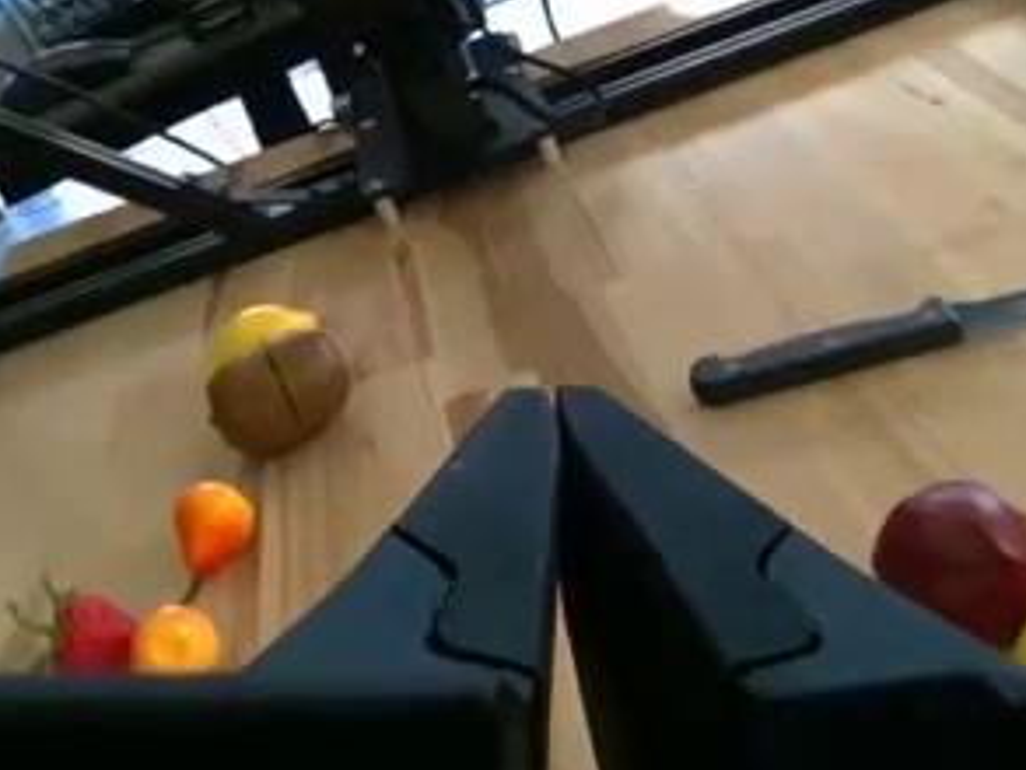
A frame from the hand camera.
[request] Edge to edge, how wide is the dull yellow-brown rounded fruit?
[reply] 0.065 m
